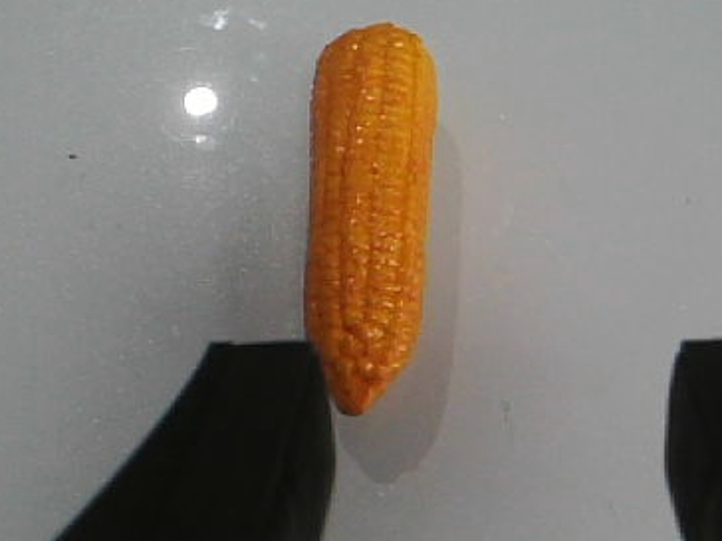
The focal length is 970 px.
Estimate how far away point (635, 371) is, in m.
0.341
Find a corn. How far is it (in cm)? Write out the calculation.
Pixel: (373, 108)
Endpoints: (362, 411), (377, 25)
Size in the image = √((377 − 362)² + (411 − 25)²) = 386 px
True size ≈ 13.4 cm
Distance from the camera = focal length × true size ÷ size in the image = 970 × 13.4 ÷ 386 = 33.7 cm
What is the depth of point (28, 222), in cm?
35.3
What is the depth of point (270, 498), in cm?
8.6
